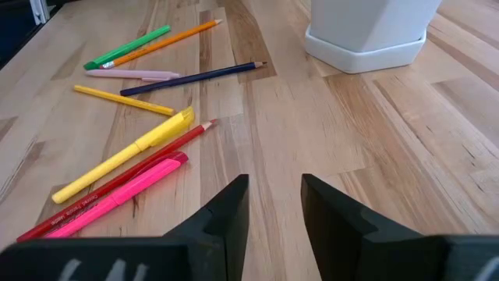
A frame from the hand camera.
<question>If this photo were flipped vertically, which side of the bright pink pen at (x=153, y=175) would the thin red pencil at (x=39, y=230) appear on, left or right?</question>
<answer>left</answer>
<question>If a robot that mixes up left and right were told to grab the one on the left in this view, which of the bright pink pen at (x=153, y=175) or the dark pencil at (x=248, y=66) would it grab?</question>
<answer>the dark pencil</answer>
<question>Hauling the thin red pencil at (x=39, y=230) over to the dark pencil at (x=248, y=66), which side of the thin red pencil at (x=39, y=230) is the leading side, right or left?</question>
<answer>right</answer>
